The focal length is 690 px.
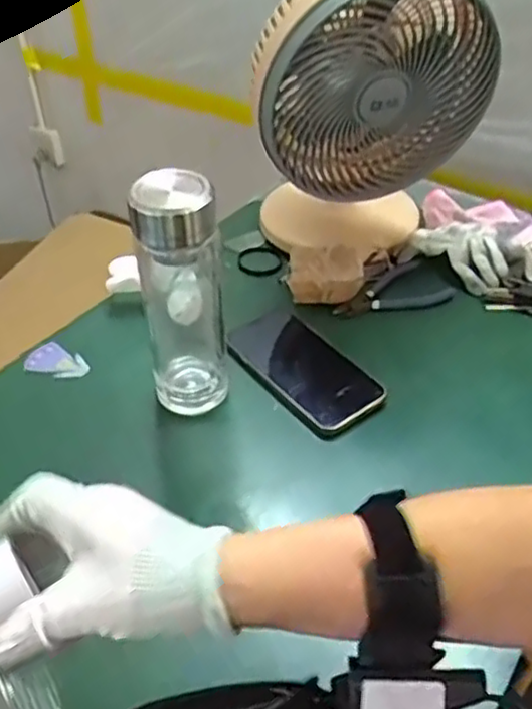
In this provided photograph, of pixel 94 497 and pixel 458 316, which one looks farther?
pixel 458 316

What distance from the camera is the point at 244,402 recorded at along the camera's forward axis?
0.63 metres

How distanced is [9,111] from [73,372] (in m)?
1.11

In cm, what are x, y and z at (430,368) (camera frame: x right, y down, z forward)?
(15.8, 1.3, 66.4)

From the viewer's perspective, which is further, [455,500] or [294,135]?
[294,135]

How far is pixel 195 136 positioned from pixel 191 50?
0.15m

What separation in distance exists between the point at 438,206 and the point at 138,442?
42.2cm

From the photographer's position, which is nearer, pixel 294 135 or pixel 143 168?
pixel 294 135

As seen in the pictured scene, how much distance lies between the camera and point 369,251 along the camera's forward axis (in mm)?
753

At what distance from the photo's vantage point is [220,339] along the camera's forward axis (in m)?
0.60

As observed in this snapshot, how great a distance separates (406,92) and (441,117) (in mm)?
88

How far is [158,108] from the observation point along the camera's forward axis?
4.255 ft

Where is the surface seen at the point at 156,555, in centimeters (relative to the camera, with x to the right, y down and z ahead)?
(-5.3, 9.8, 34.0)

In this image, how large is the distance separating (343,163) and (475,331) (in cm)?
21.0

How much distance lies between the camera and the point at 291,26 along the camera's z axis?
0.56 meters

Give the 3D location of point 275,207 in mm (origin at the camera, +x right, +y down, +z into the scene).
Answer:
(11, -171, 804)

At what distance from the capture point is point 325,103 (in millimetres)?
619

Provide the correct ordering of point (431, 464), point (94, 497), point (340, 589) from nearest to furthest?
point (340, 589) < point (94, 497) < point (431, 464)

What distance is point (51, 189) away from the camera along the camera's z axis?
1.60m

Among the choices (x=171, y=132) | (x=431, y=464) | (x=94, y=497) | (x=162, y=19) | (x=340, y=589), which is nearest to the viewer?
(x=340, y=589)

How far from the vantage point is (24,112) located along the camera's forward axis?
1.52 meters

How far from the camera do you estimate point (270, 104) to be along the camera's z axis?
58.8 centimetres

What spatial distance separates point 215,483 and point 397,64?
399mm
